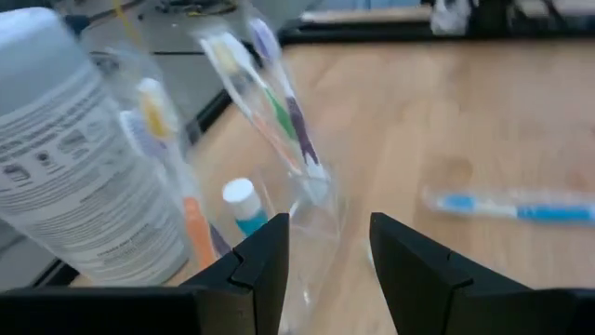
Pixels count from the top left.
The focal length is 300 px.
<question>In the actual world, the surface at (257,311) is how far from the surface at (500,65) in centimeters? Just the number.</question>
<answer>50.0</answer>
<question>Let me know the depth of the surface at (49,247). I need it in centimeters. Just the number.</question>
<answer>21.2</answer>
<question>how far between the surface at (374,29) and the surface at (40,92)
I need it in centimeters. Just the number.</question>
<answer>53.5</answer>
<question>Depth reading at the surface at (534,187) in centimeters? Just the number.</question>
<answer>27.5</answer>
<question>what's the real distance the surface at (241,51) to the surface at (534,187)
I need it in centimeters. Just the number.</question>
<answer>28.6</answer>
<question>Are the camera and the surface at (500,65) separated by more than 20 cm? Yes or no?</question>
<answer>yes</answer>
